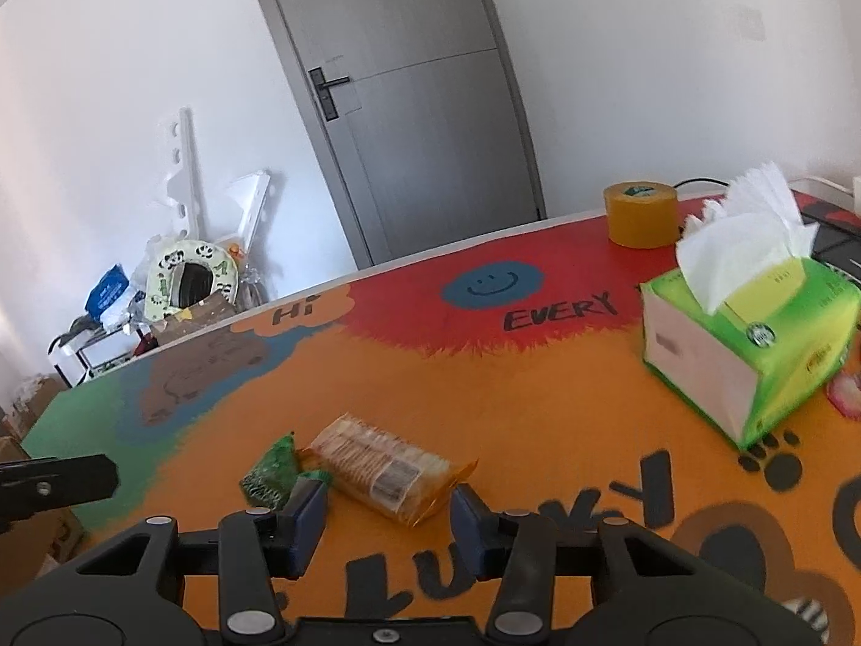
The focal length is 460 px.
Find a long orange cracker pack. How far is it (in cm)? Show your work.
Pixel: (386, 472)
Endpoints: (370, 507), (396, 436)
Apparent span = √((396 - 370)² + (507 - 436)²) = 76 px
True span ≈ 4.0 cm
Depth = focal length · true span / apparent span = 460 · 4.0 / 76 = 24.2 cm
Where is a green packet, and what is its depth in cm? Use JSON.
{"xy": [270, 475], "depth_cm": 23.7}
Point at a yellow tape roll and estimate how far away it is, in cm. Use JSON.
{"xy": [642, 216], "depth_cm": 36.1}
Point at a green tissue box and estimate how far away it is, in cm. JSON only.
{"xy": [739, 353], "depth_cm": 16.2}
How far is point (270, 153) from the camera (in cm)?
162.0
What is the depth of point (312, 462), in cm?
25.5
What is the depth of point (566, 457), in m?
0.23
